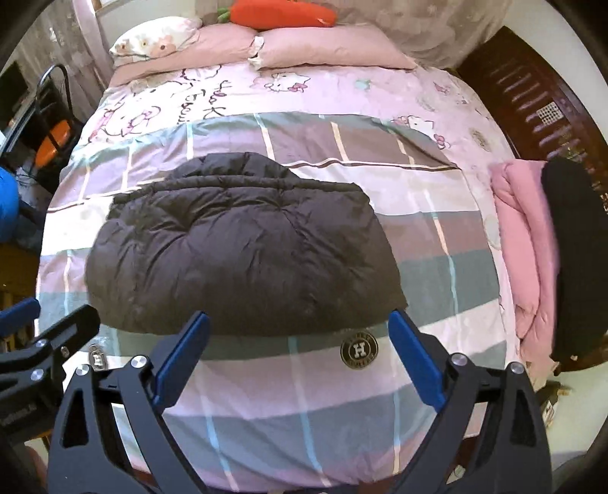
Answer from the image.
checked bed cover in view = 1
the point at <196, 307> to the point at <309, 274> dist (cm) = 18.1
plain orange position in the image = not in this picture
range to the point at <469, 333> (cm) = 45.7
